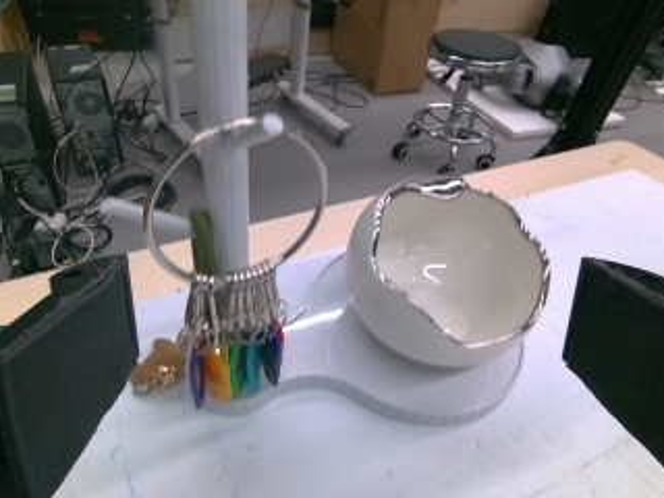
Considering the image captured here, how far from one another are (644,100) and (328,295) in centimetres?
291.8

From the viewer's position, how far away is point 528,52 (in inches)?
84.47

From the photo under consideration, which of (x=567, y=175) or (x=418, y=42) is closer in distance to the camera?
(x=567, y=175)

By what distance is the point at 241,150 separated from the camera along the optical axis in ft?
0.617

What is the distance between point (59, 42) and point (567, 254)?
2.716 metres

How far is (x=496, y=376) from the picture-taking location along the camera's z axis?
1.072 ft

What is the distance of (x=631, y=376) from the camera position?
82 millimetres

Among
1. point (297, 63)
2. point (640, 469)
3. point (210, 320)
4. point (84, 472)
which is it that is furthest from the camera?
point (297, 63)

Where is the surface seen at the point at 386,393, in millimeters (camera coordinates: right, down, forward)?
(36, 97, 306)

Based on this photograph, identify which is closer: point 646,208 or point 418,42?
point 646,208

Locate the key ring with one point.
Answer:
(235, 208)

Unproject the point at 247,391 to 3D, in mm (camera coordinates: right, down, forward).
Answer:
(-53, 90, 281)

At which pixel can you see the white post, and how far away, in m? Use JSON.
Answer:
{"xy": [220, 115], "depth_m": 0.172}

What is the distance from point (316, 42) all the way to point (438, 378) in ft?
8.550

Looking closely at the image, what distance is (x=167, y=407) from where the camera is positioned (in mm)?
292

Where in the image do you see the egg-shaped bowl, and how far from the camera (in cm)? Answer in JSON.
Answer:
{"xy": [447, 277], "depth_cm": 35.7}

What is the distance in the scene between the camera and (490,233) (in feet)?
1.121

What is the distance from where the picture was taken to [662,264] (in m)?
0.466

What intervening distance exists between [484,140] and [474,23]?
1379mm

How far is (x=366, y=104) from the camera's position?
2169 mm
